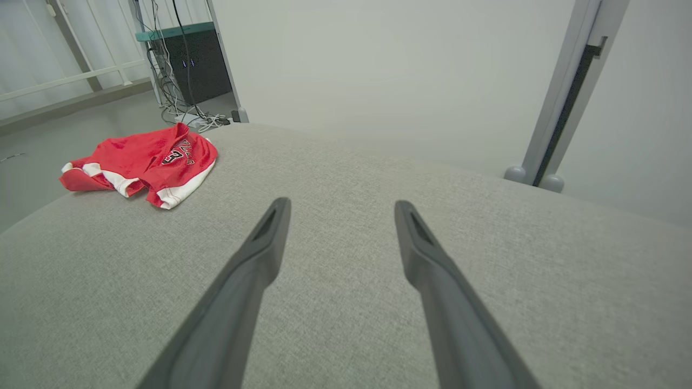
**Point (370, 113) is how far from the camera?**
Around 730 millimeters

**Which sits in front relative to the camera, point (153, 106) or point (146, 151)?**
Point (146, 151)

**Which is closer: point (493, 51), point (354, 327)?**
Point (354, 327)

